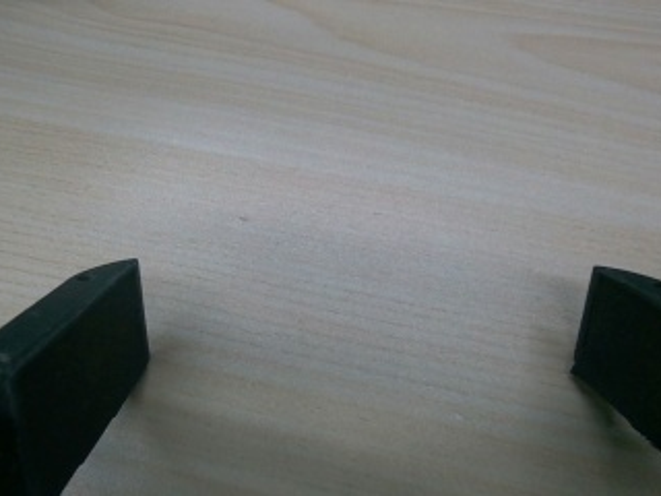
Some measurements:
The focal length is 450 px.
Which sits further from the lens, point <465, 401> or point <600, 199>?
Point <600, 199>
depth from camera for point <583, 468>
117 mm
Is point <191, 476> out past 50 mm from the camera? Yes or no?
Yes
I'd like the distance from the camera to point <434, 308>.
137 mm
Can you tell if point <255, 410> is more than 300 mm away from the camera? Yes or no?
No
Estimate depth: point <207, 331>.
131 mm
Work out how far point <583, 468> is from point <434, 308>.
55 mm
